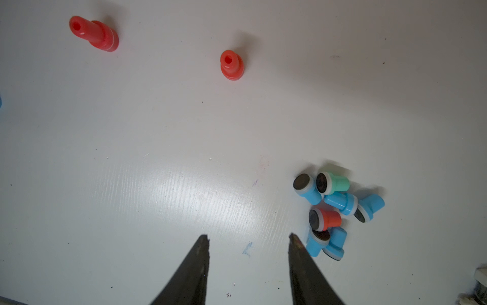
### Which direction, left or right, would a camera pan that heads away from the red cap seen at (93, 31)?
right

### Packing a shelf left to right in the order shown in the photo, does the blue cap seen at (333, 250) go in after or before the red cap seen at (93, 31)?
after

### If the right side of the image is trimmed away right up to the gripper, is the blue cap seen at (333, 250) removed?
yes

